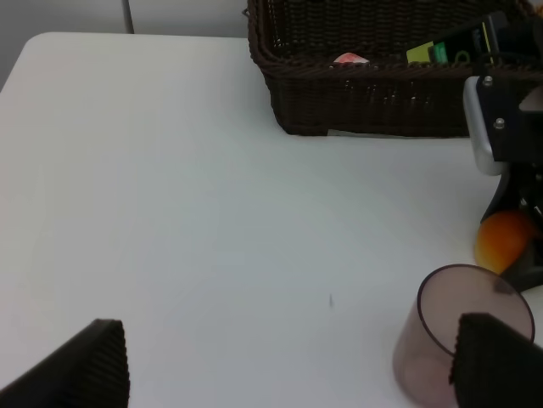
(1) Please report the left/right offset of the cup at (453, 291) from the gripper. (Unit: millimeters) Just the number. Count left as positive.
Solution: -113
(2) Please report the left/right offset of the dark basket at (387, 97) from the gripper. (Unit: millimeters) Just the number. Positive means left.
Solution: -105
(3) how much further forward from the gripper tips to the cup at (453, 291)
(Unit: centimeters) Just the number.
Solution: 18.6
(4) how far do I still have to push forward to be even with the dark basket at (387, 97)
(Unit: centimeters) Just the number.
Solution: 39.4
